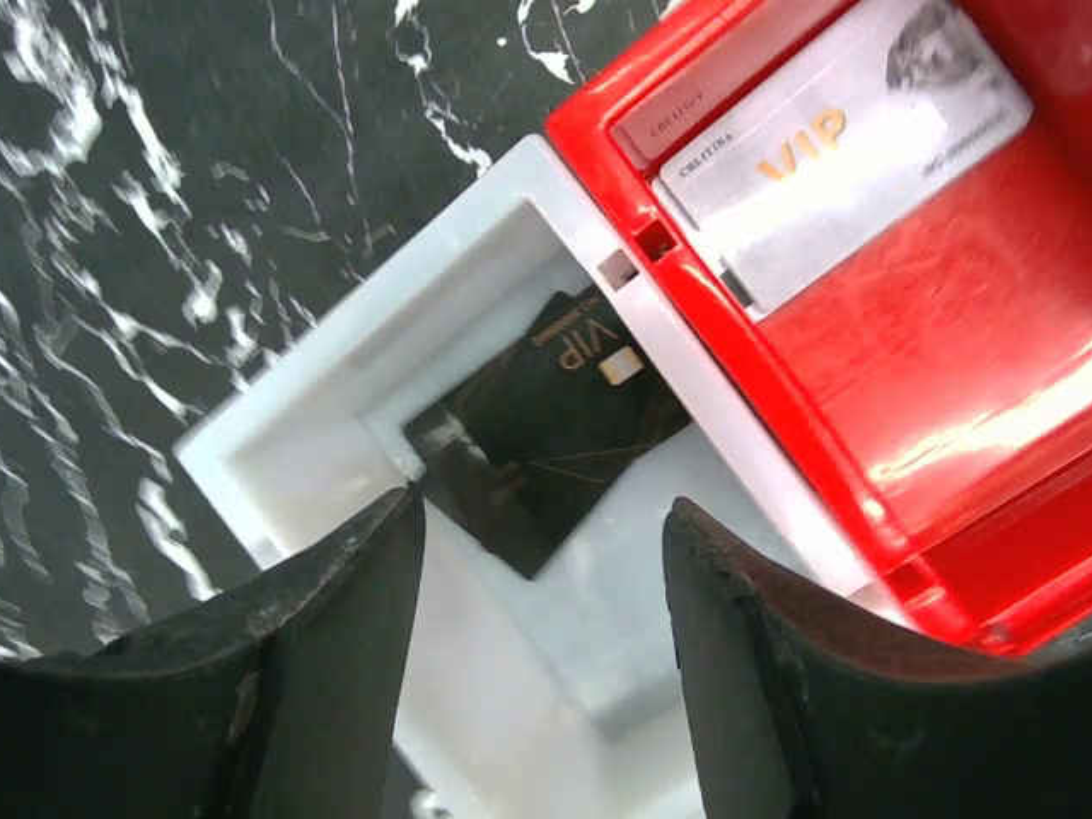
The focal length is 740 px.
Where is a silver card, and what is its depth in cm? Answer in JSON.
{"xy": [830, 145], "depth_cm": 21.0}
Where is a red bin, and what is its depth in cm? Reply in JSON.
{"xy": [1034, 359], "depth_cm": 21.2}
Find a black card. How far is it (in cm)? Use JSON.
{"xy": [548, 427], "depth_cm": 24.3}
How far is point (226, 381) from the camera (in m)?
0.268
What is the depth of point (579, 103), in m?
0.152
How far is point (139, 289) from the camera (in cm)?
26.9
